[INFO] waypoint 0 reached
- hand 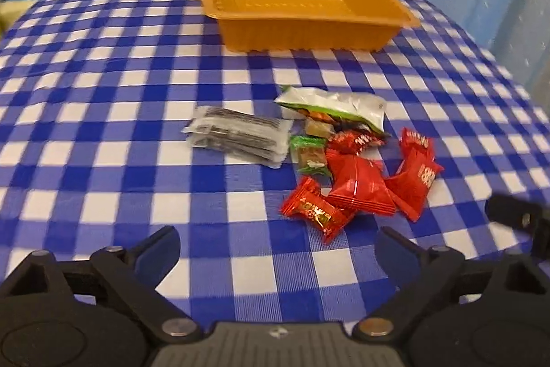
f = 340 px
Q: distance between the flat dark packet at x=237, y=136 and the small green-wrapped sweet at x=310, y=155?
6.0 centimeters
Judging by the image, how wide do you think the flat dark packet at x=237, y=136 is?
3.6 centimeters
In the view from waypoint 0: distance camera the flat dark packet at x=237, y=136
26.6 centimeters
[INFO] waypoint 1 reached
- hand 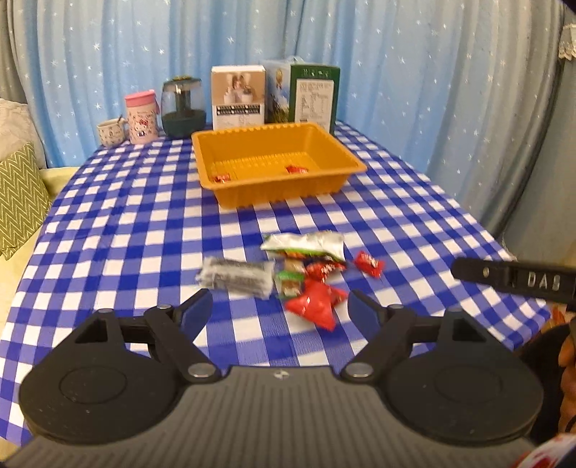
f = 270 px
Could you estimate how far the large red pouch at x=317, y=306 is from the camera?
25.2 centimeters
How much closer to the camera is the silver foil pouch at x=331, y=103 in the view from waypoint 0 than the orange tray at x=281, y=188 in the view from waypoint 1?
10.9 centimeters
